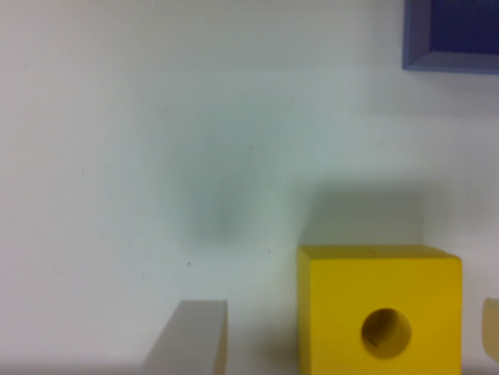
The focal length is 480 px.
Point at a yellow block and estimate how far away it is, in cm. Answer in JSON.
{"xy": [379, 307], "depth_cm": 15.8}
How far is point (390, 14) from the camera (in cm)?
18.6
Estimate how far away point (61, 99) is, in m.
0.182
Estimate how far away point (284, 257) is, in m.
0.186
